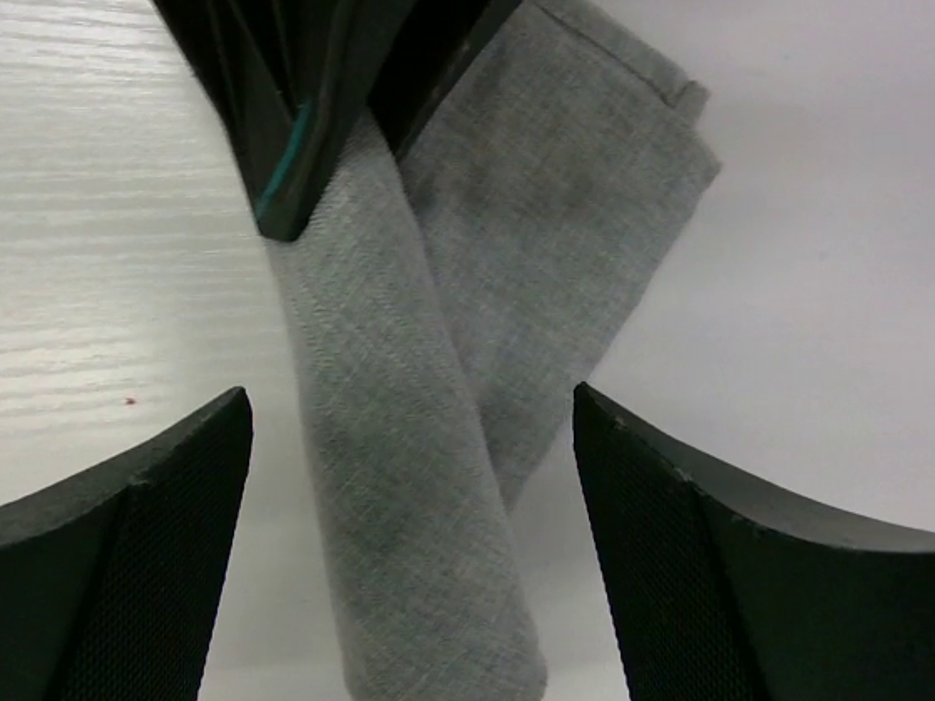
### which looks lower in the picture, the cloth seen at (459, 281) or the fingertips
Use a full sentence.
In the picture, the fingertips appear lower than the cloth seen at (459, 281).

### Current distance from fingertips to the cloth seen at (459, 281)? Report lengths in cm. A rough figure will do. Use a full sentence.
Distance from the claw tips to the cloth seen at (459, 281) is estimated at 6 cm.

